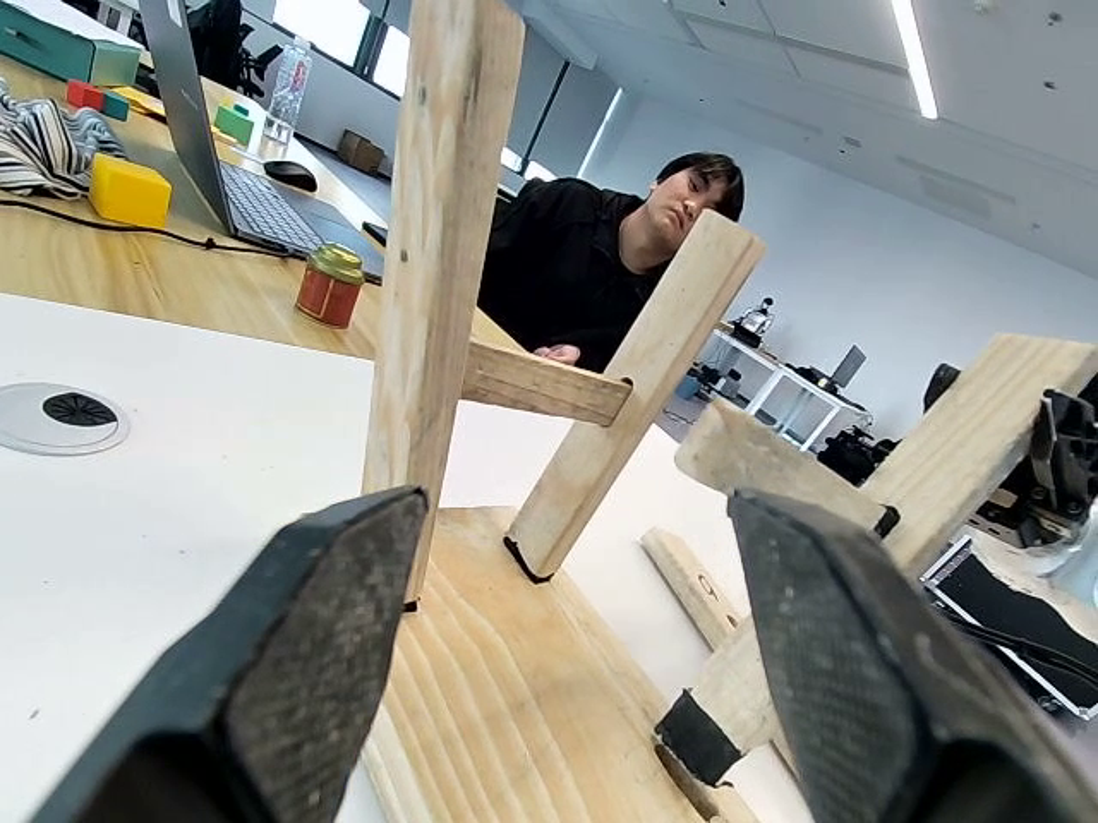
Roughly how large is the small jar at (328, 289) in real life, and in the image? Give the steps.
Physical span ~ 7.8 cm
Endpoints: (319, 320), (342, 246)
Span in the image = sqrt((342 - 319)**2 + (320 - 246)**2) = 77 px
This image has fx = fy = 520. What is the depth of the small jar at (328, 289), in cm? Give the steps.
Depth = focal length * physical span / span in the image = 520 * 7.8 / 77 = 52.7 cm
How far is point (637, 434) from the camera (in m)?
0.276
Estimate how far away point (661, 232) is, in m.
1.108
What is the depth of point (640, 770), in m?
0.228
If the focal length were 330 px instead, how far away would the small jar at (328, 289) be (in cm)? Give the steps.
Depth = focal length * physical span / span in the image = 330 * 7.8 / 77 = 33.4 cm
